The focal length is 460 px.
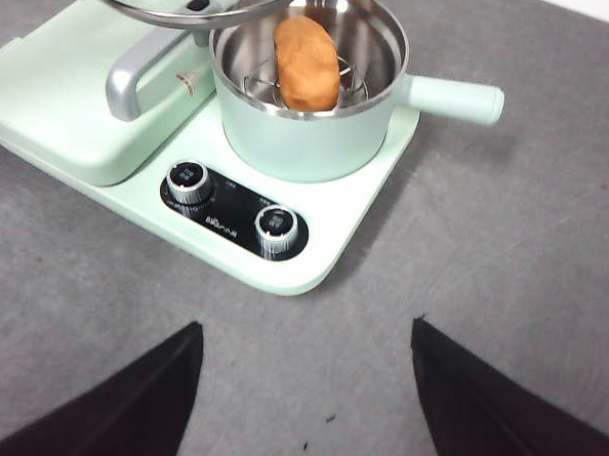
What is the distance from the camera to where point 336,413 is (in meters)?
0.359

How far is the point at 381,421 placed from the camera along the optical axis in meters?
0.357

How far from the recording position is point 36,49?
425mm

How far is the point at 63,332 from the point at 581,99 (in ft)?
1.945

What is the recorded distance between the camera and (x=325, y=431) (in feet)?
1.154

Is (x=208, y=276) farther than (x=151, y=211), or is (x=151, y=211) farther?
(x=208, y=276)

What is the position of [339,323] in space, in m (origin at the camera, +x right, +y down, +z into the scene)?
(0.030, 0.082, 0.395)

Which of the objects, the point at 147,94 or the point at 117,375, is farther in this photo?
the point at 147,94

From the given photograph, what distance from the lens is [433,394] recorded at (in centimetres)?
10.4

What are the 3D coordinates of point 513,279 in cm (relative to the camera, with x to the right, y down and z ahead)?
(19.0, 4.7, 42.1)

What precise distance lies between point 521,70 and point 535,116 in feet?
0.246

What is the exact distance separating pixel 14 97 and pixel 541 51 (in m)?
0.585

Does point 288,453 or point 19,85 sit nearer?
point 288,453

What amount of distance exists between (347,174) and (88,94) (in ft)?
0.757

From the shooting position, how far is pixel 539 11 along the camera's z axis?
24.47 inches

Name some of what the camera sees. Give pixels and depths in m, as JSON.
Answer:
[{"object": "pot", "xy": [309, 134], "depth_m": 0.345}, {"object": "orange-brown potato", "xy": [308, 64], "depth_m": 0.355}]

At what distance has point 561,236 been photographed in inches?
17.55

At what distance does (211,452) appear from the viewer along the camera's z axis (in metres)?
0.342
